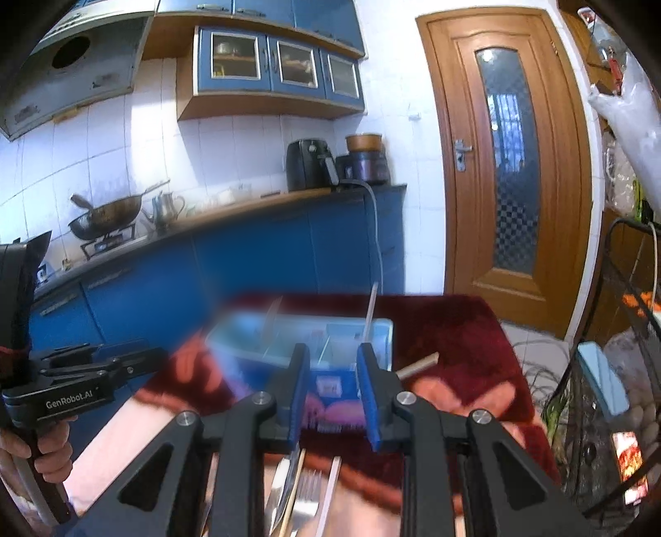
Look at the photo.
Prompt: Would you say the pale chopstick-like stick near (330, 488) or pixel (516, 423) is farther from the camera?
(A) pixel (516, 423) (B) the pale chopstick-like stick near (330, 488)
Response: A

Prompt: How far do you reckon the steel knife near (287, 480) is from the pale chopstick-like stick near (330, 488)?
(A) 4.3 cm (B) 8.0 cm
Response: A

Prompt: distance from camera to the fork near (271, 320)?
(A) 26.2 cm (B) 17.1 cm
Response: A

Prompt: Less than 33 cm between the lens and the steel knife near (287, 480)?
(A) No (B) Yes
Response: B

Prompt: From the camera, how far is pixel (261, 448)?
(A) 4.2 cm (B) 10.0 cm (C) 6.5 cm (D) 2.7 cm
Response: C

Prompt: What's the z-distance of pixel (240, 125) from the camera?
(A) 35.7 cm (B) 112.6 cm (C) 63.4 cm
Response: B

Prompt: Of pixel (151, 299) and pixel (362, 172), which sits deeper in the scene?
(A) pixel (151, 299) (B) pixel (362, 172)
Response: B

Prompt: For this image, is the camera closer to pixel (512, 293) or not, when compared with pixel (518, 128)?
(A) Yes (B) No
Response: B

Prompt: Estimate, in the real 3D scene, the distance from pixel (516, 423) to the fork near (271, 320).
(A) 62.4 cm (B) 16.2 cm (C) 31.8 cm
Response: C

